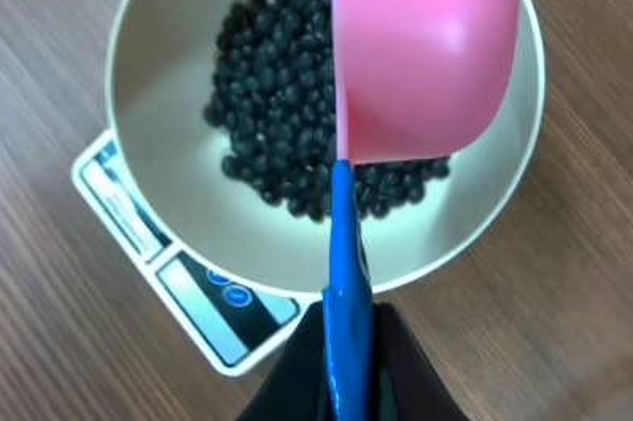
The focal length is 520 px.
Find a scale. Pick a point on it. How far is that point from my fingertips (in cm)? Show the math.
Where the fingertips would meet: at (354, 328), depth ≈ 9.5 cm
Scale: at (239, 321), depth ≈ 27.6 cm
Ahead = object depth - fingertip depth = 27.6 - 9.5 = 18.1 cm
Right of the fingertips ≈ -6.2 cm
Down from the fingertips ≈ 6.3 cm
Straight-line distance = √(ahead² + right² + down²) = √(18.1² + (-6.2)² + 6.3²) = 20.1 cm
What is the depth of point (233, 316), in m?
0.277
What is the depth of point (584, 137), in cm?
28.5
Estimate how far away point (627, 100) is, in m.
0.284
